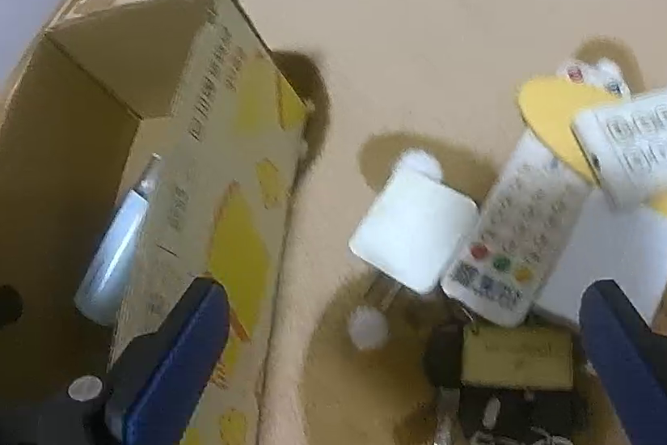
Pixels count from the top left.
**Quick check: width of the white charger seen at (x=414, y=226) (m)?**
0.046 metres

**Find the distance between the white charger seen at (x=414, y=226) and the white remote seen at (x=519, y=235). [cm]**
4.9 centimetres

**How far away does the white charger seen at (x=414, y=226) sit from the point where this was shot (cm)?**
22.9 centimetres

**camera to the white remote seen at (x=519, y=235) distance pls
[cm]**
22.1 centimetres

